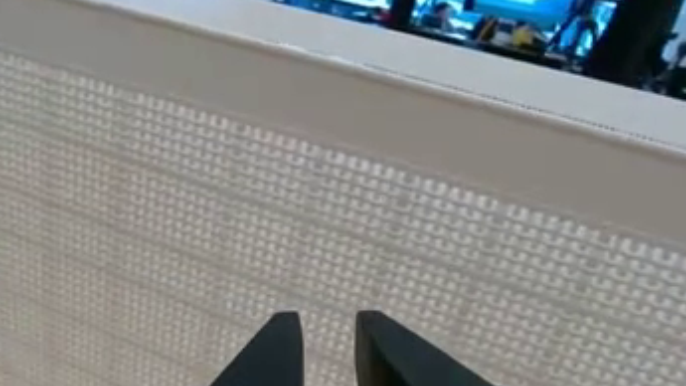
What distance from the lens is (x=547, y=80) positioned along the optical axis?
0.450 metres

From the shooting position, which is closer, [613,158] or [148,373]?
[613,158]

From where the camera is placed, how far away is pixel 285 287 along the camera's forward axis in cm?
21.3

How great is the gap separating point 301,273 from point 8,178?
122 millimetres

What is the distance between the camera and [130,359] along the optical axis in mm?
243

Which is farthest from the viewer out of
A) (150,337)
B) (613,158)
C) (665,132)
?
(665,132)

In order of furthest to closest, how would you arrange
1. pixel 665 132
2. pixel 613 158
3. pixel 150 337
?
pixel 665 132
pixel 150 337
pixel 613 158

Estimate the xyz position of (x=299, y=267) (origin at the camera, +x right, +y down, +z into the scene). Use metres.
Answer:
(-0.015, 0.024, 0.210)

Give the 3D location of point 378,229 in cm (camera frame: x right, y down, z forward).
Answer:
(1.0, 1.1, 19.9)

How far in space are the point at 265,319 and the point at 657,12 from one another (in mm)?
567

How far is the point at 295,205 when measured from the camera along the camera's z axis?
0.204 m

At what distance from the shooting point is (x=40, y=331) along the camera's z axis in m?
0.254

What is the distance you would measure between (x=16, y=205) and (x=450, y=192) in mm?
165

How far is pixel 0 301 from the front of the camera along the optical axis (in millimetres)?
257

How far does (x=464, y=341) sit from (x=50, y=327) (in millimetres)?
166

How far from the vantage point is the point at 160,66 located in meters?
0.202

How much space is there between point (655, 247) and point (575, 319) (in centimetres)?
2.9

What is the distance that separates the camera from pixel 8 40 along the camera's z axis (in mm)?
216

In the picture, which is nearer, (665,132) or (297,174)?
(297,174)

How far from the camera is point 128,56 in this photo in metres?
0.204

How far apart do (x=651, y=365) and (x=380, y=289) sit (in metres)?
0.078

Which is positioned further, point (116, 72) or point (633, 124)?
point (633, 124)

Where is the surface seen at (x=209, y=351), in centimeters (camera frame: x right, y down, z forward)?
(-4.9, 5.8, 23.1)
